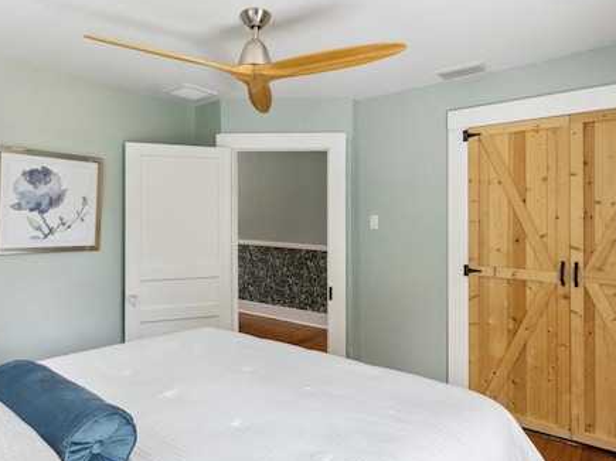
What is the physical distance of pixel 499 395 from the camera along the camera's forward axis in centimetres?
301

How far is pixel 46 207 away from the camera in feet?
9.39

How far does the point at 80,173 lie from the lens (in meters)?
3.02

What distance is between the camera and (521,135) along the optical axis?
2.86 meters

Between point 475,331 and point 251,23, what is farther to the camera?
point 475,331

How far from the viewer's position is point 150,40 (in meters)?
2.39

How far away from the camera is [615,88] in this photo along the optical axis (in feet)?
8.26

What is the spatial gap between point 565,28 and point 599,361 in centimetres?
191

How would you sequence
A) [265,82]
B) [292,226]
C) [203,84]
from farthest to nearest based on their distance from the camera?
[292,226] → [203,84] → [265,82]

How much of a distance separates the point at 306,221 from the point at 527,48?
3449 mm

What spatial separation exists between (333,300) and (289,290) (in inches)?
88.6

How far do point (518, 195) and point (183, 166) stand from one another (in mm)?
2437

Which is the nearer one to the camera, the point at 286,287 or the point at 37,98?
the point at 37,98

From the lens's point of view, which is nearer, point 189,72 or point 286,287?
point 189,72

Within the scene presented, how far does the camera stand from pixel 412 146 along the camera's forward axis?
3.35 meters

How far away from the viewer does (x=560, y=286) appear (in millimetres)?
2747

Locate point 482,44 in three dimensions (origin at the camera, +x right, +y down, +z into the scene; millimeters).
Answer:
(1011, -1084, 2504)

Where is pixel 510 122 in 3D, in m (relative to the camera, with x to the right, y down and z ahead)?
(1.35, -0.72, 2.89)

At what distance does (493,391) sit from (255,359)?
1893 millimetres

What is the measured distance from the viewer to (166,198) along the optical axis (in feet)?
10.9

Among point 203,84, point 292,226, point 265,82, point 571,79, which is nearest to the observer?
point 265,82

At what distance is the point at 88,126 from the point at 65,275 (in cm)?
108

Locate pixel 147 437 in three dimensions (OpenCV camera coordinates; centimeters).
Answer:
(-47, 61, 129)
